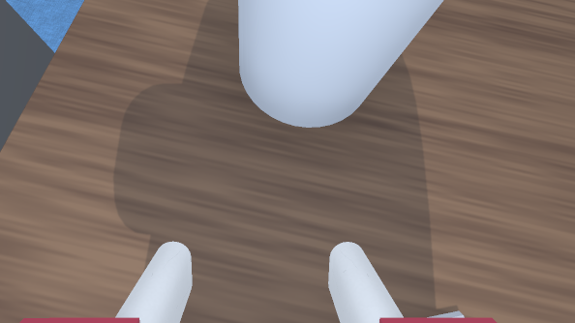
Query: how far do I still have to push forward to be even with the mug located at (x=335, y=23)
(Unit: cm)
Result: approximately 0.9 cm
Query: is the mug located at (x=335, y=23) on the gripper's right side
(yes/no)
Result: yes
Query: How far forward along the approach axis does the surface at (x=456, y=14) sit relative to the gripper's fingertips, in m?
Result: approximately 0.119 m
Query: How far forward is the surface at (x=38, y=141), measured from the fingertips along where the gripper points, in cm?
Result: approximately 6.1 cm
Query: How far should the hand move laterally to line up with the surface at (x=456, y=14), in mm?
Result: right by 124 mm
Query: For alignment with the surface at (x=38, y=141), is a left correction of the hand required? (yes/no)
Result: yes
